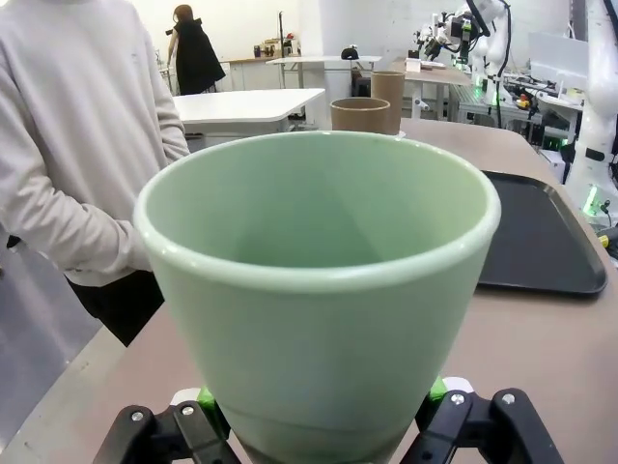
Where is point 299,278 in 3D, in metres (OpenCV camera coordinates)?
(-0.001, 0.006, 0.050)

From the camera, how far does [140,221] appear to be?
0.220ft

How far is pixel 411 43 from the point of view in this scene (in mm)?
4461

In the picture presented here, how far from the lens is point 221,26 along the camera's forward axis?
4226 millimetres

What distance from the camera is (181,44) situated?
3.327 m

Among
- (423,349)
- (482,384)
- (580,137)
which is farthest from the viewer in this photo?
(580,137)

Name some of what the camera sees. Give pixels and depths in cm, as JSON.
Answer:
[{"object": "mint green cup", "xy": [319, 291], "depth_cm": 5.0}]

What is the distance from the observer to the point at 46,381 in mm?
1226

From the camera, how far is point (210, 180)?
103 mm

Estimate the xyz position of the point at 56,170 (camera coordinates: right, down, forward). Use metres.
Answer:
(-0.387, -0.099, 0.441)

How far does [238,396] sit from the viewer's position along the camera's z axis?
73 millimetres

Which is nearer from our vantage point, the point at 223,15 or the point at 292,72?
the point at 292,72

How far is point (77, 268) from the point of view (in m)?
0.487

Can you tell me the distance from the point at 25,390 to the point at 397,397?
188.6 cm

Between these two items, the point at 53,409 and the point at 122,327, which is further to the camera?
the point at 53,409

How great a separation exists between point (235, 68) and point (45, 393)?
4070 millimetres

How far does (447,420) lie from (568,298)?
0.373 m

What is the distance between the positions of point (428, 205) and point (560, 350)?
31.0 centimetres
